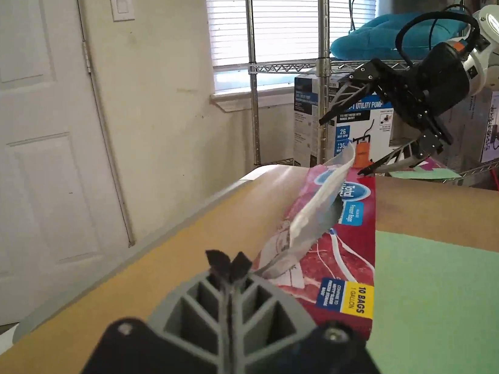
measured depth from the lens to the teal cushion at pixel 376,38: 38 inches
